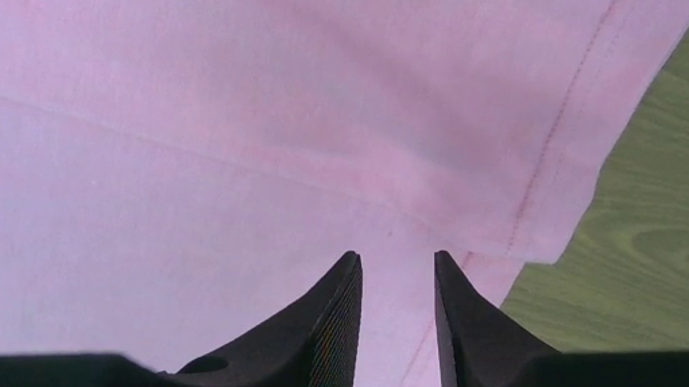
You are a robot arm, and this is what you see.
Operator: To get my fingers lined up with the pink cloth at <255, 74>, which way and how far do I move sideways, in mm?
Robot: 46 left
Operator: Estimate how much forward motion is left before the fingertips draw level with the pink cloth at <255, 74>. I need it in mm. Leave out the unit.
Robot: 59
